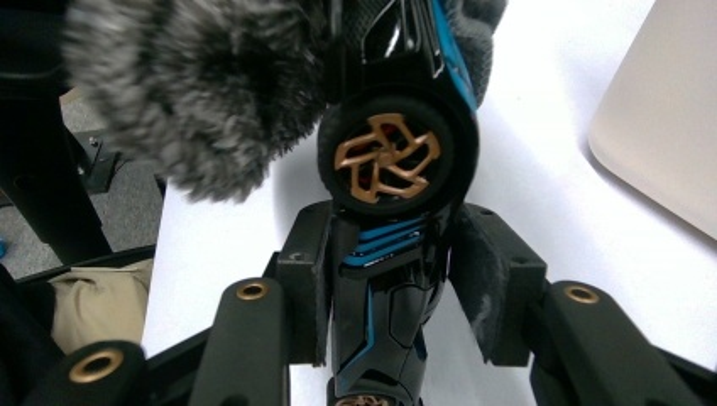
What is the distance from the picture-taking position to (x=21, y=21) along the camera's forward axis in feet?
0.91

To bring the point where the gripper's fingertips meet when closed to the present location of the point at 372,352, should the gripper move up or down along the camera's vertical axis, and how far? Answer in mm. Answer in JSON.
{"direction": "down", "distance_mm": 30}

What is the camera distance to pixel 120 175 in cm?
116.5

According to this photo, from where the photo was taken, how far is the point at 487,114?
0.884ft

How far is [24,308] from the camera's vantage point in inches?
9.79

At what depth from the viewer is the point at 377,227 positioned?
79mm

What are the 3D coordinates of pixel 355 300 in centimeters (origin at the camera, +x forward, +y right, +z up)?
(8.4, -0.1, -2.2)

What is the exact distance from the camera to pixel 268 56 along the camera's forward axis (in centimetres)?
8.0

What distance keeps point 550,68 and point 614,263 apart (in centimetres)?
18.7

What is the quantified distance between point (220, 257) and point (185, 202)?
4.9 cm

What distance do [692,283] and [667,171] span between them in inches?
2.30

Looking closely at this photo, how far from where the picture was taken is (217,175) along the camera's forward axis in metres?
0.08

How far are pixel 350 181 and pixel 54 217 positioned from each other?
460mm

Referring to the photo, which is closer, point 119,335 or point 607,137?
point 607,137

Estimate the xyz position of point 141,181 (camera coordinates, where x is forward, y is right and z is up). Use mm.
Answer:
(1146, -680, 66)

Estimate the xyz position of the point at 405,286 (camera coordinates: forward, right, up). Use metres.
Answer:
(0.084, 0.011, -0.019)

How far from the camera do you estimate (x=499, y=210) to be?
0.699 feet

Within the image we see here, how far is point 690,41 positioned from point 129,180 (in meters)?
1.31

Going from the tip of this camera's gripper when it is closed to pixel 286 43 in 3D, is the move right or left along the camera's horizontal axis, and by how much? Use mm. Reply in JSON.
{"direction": "left", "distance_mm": 24}

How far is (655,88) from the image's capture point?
183 millimetres

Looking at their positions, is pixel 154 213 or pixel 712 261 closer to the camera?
pixel 712 261

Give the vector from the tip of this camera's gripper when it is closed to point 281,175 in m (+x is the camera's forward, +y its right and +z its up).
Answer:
(0.120, -0.057, 0.024)

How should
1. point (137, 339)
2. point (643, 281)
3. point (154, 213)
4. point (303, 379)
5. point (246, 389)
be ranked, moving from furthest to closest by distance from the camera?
point (154, 213) > point (137, 339) > point (643, 281) > point (303, 379) > point (246, 389)

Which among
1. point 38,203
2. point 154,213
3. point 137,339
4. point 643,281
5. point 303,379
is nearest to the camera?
point 303,379

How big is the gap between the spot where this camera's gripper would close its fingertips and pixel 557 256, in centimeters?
12.8

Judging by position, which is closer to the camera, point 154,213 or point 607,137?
point 607,137
